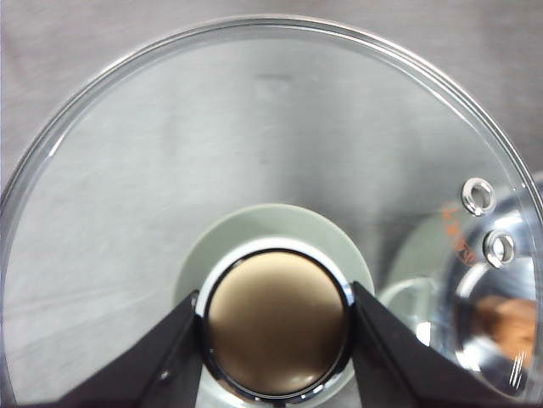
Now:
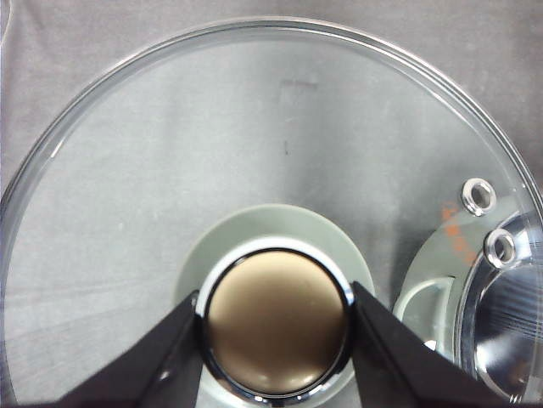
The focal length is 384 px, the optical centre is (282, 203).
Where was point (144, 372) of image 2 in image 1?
on the gripper
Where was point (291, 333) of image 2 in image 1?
moved
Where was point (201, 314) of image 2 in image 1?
on the gripper
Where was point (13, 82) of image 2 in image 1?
out of view
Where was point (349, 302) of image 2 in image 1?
on the gripper
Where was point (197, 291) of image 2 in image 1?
on the gripper
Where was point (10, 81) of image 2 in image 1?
out of view
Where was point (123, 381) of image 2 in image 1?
on the gripper
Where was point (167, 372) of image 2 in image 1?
on the gripper
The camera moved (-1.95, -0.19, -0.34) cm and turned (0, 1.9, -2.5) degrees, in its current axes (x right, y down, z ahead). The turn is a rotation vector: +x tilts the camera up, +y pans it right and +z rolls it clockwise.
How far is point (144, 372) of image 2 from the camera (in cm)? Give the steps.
Same point in image 1: it moves with the camera, so can't triangulate
Depth by eye ≈ 7.9 cm
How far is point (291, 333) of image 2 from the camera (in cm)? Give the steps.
Same point in image 1: it moved, so can't triangulate
Depth by eye ≈ 10.5 cm
